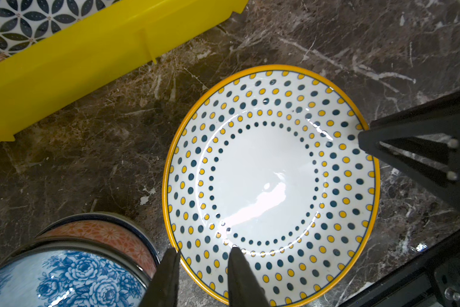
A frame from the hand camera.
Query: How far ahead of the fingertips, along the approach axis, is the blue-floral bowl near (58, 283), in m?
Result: 0.039m
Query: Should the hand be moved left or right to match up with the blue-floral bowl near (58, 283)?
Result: Left
